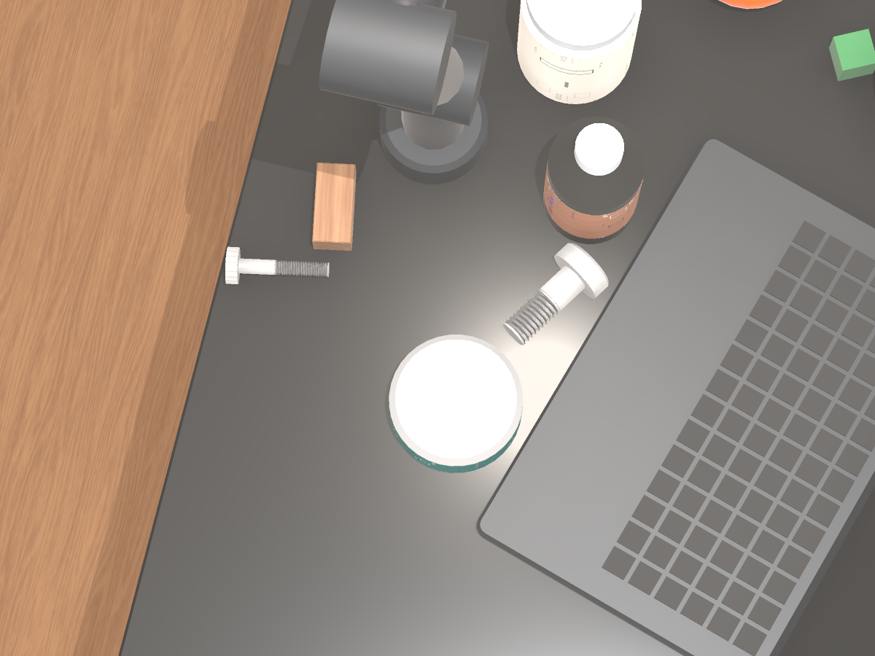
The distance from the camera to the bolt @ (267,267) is 194 cm.
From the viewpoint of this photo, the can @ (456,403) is 190 cm away.
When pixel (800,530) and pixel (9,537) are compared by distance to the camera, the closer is pixel (800,530).
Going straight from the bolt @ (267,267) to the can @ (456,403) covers 15 cm.
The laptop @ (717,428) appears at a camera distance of 192 cm.
